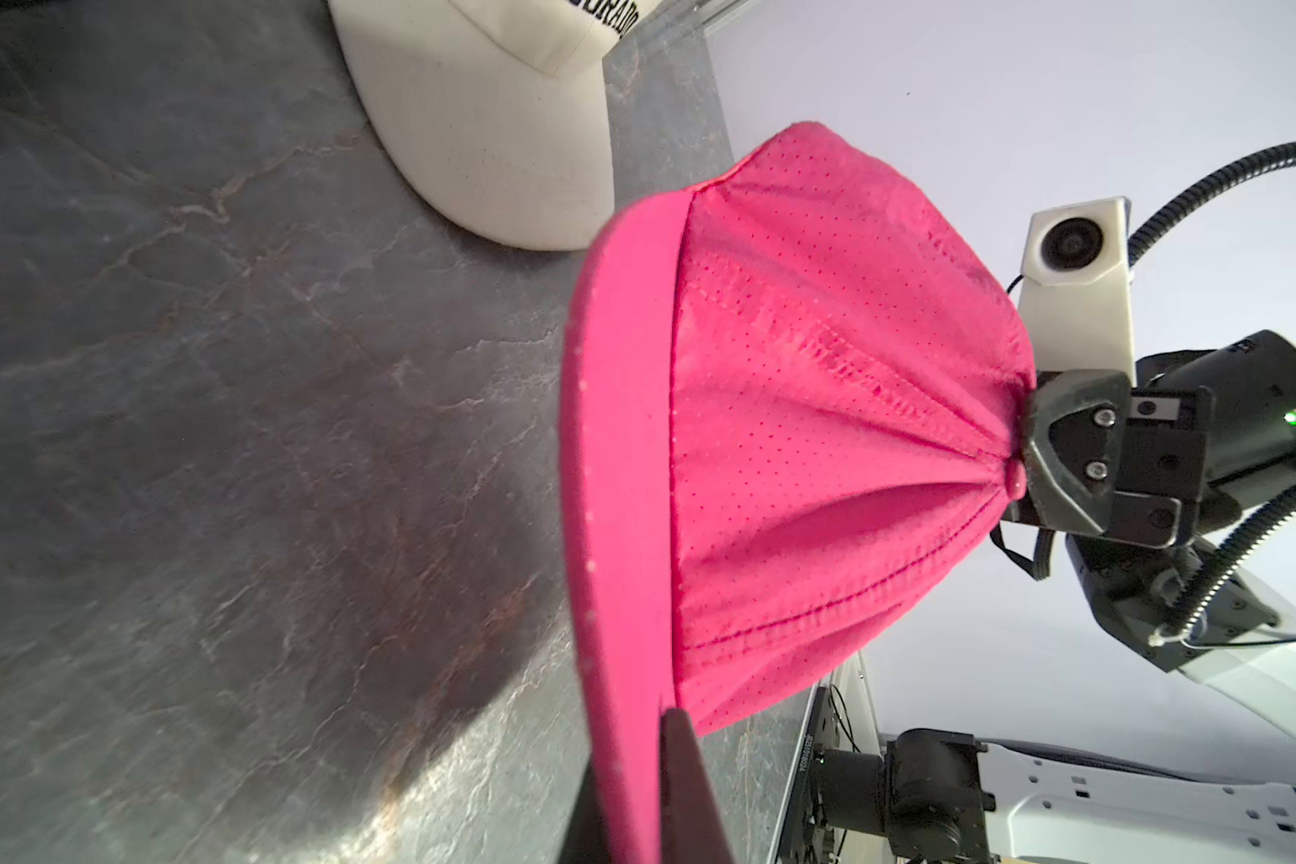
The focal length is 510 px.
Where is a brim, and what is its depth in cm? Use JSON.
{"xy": [495, 138], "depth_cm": 23.2}
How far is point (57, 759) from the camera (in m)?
0.11
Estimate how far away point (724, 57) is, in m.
0.61
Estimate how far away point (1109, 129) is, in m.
0.50
